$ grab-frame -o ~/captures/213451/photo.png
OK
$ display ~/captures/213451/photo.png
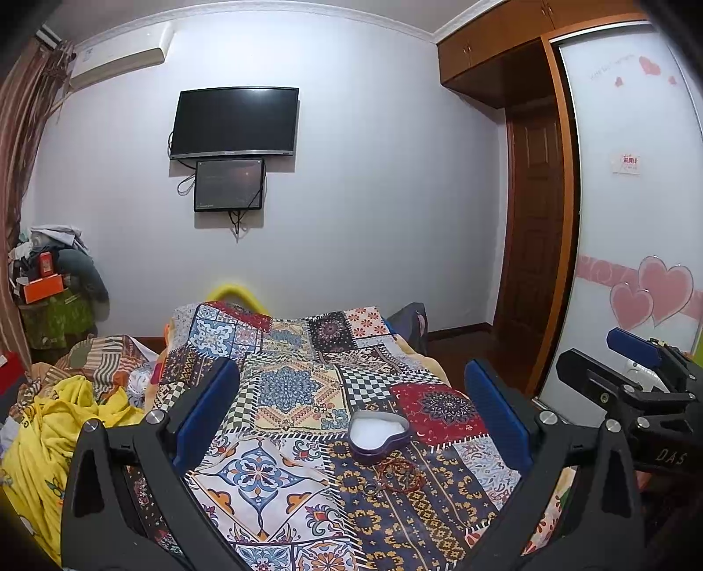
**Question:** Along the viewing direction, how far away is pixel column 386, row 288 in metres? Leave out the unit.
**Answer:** 1.82

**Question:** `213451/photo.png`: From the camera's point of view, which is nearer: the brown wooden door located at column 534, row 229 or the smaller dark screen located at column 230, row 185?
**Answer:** smaller dark screen

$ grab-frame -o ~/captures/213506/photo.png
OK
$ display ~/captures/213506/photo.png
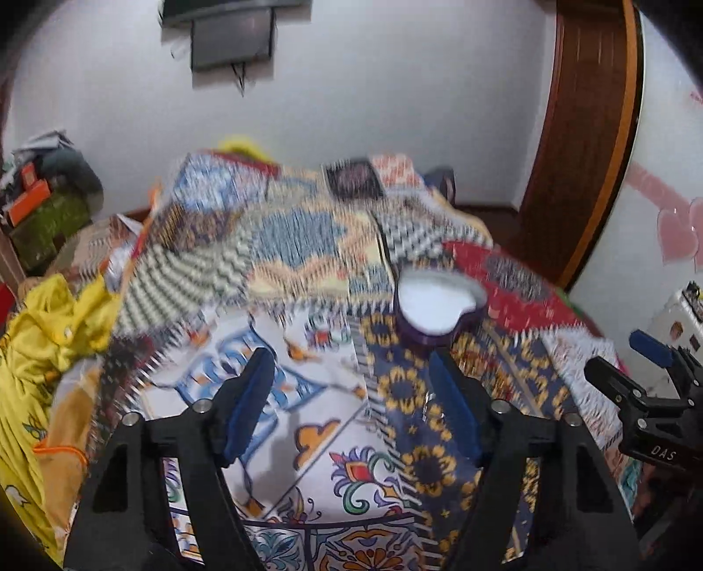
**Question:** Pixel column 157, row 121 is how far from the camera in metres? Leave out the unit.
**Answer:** 0.92

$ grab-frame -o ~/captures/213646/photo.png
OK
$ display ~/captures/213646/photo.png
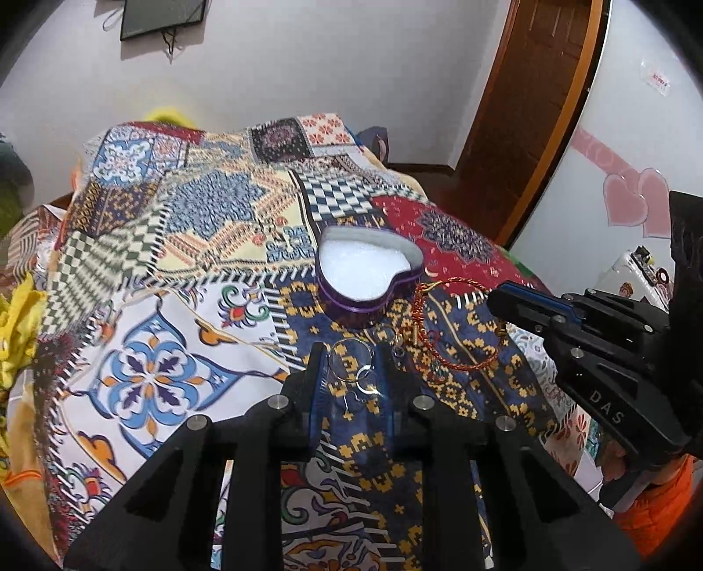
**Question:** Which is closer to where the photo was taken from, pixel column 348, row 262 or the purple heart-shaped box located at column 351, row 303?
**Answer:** purple heart-shaped box located at column 351, row 303

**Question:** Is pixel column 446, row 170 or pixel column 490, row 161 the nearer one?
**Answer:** pixel column 490, row 161

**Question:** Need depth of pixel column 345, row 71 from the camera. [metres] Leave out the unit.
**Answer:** 1.14

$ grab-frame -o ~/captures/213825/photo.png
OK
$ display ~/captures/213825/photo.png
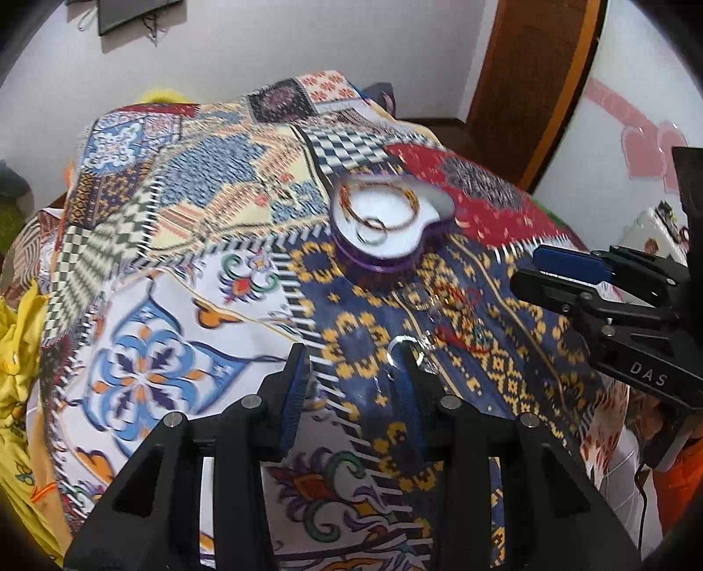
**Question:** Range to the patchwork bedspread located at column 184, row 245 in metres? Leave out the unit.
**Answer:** 0.19

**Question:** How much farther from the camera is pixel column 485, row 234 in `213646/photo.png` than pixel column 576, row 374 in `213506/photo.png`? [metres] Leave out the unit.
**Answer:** 1.47

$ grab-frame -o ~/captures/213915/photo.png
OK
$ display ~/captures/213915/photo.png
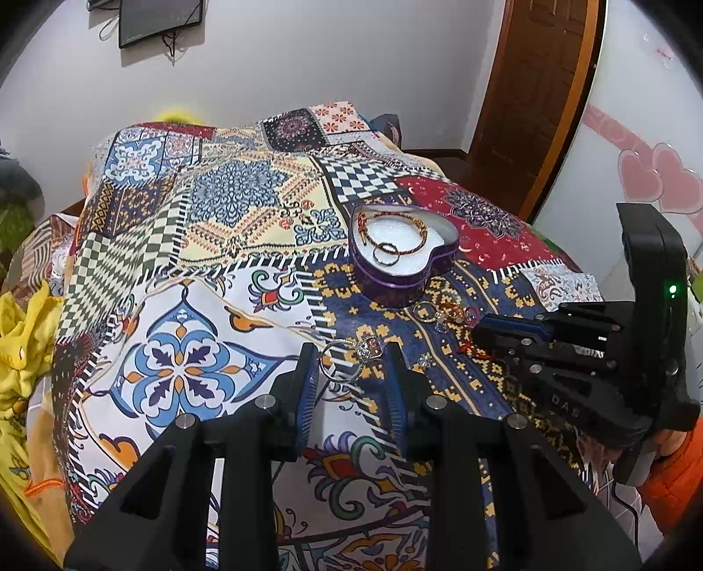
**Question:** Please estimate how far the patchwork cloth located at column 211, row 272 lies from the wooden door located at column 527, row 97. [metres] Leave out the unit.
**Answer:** 2.04

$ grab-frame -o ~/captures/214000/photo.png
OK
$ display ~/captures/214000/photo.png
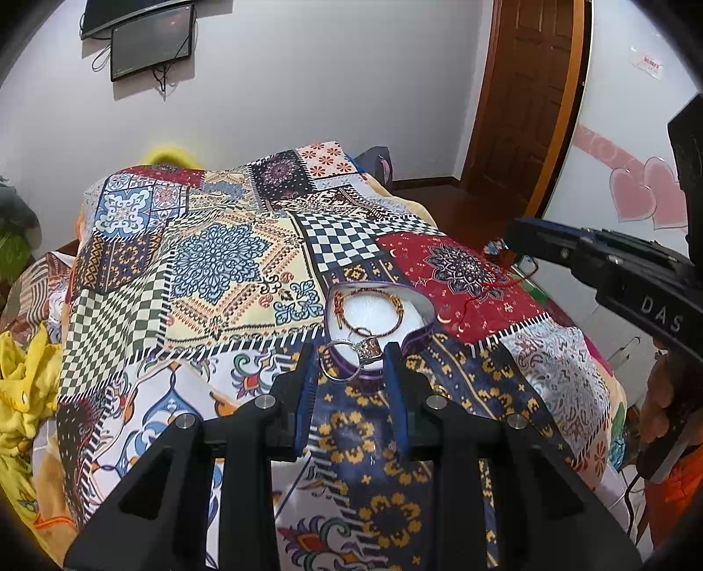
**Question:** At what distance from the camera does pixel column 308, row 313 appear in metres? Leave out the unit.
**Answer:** 0.27

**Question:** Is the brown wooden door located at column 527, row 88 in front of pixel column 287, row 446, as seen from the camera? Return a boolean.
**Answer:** False

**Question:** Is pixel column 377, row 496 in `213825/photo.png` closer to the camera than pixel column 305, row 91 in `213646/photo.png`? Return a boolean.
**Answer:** True

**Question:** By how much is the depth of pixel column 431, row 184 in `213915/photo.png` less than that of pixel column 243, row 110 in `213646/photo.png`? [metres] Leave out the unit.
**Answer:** 0.73

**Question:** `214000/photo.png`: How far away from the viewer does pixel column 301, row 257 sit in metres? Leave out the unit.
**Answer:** 0.31

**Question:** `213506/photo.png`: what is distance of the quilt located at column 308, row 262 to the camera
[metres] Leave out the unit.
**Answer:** 0.32

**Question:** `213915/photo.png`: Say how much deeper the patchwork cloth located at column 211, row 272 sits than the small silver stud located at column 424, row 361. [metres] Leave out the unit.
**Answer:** 0.03

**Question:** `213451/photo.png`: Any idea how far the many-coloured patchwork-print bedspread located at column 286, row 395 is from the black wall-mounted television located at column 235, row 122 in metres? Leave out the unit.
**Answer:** 1.42

